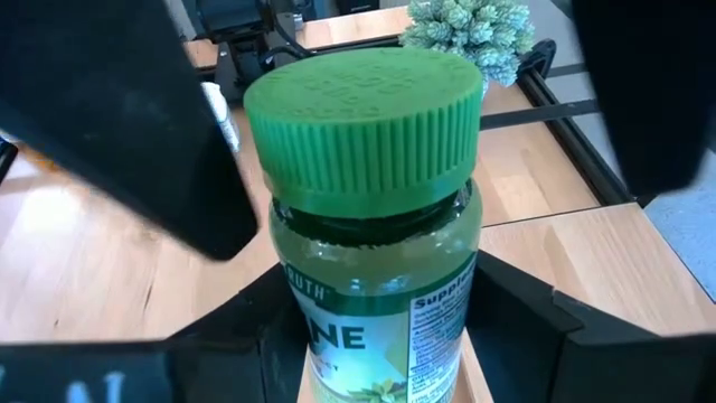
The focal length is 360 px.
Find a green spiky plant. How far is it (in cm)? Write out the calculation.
Pixel: (481, 29)
Endpoints: (402, 43), (533, 43)
Size in the image = 533 − 402 = 131 px
Actual size ≈ 14.4 cm
Distance = focal length × actual size / size in the image = 360 × 14.4 / 131 = 39.6 cm
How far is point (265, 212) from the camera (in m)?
0.413
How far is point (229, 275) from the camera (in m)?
0.370
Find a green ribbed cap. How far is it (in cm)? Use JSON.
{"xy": [364, 115], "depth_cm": 5.4}
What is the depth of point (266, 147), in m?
0.061
